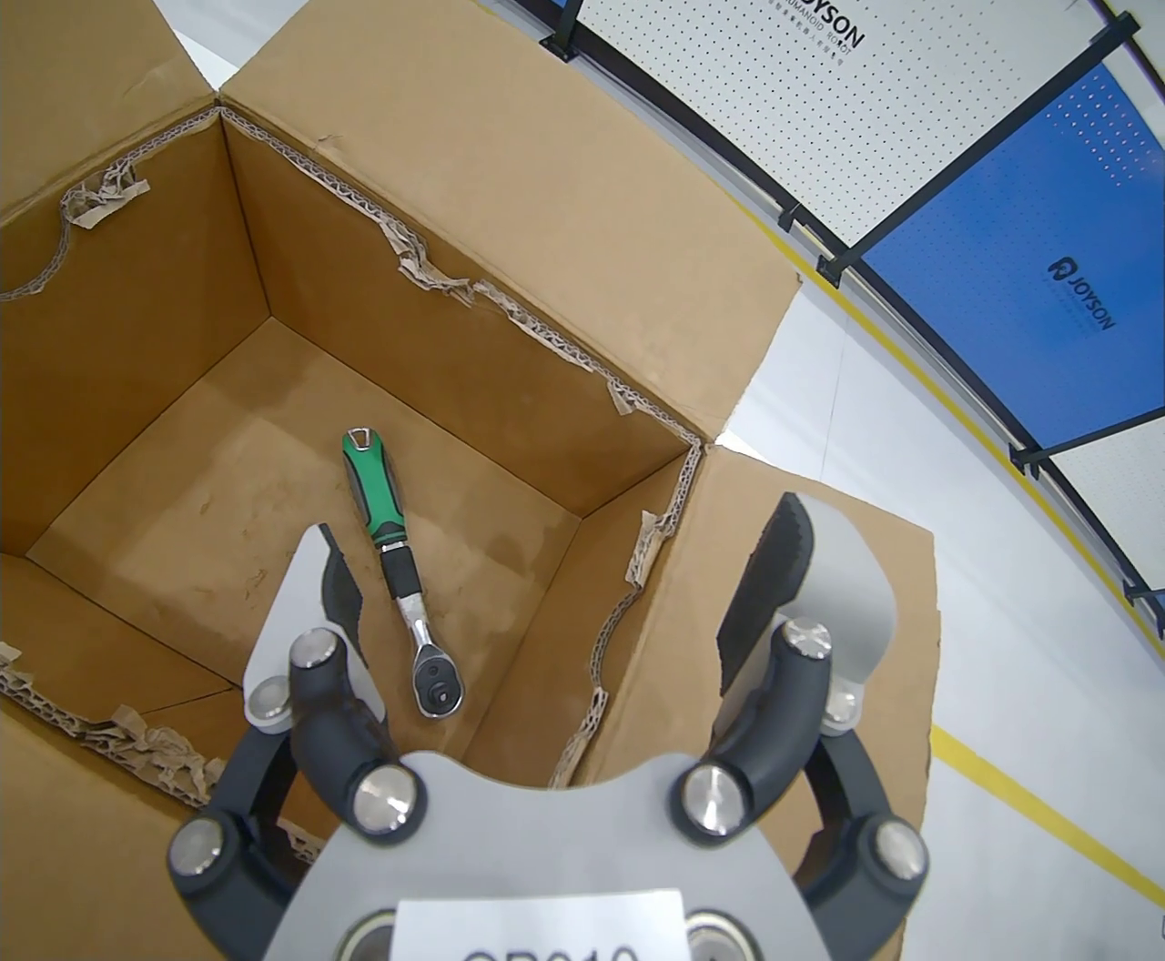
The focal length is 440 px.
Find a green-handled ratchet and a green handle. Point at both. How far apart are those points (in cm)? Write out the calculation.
Green-handled ratchet: at (439, 692), depth ≈ 26.6 cm
Green handle: at (369, 475), depth ≈ 28.9 cm
Difference across the image ≈ 14.1 cm
Depth difference = 28.9 - 26.6 = 2.3 cm
Straight-line distance = √(difference across the image² + depth difference²) = √(14.1² + 2.3²) = 14.3 cm
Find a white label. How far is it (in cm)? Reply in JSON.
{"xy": [641, 925], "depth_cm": 4.5}
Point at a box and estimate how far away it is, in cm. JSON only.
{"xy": [410, 228], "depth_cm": 20.9}
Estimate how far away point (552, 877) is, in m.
0.048
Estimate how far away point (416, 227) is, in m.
0.207
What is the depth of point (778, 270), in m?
0.249
